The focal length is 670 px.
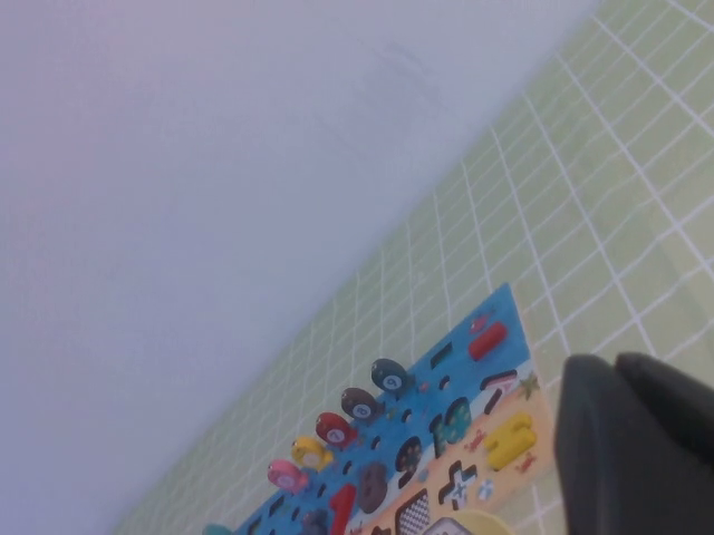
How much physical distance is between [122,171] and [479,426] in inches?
20.79

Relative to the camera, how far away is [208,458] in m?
0.92

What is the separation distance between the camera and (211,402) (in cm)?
94.8

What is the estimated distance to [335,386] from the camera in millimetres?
694

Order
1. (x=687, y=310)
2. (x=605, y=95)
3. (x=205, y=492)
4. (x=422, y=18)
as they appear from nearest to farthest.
(x=687, y=310) < (x=605, y=95) < (x=422, y=18) < (x=205, y=492)

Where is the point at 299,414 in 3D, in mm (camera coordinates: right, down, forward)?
(-53, 152, 736)

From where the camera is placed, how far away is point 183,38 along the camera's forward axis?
2.317 feet

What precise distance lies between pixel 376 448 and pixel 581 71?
15.15 inches

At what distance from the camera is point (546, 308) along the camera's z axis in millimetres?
466

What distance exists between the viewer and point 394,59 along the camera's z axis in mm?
708

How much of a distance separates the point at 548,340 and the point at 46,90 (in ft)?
1.96

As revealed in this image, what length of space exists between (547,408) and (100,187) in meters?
0.59

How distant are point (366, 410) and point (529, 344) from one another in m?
0.18

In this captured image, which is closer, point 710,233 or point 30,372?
point 710,233

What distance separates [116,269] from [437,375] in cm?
48.1

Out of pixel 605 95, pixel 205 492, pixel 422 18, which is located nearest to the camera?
pixel 605 95

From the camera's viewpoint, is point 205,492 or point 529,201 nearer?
point 529,201

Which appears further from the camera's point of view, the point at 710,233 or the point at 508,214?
the point at 508,214

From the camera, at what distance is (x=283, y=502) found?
641mm

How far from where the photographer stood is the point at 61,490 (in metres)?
1.03

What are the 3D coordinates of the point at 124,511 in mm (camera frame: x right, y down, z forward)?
(-347, 368, 1055)

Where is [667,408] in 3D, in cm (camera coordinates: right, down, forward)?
(4.4, 1.8, 9.3)

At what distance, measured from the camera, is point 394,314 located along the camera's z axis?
669mm
